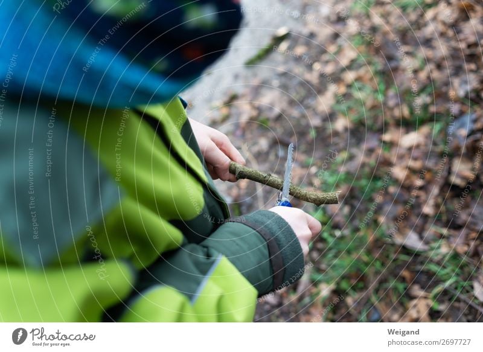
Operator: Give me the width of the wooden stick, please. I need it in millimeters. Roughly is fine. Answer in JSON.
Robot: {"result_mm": 12}
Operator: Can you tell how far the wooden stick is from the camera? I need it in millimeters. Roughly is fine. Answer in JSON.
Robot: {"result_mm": 732}
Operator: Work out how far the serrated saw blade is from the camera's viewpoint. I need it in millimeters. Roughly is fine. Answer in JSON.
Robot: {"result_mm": 709}
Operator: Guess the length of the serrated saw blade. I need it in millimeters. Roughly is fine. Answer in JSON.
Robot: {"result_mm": 67}
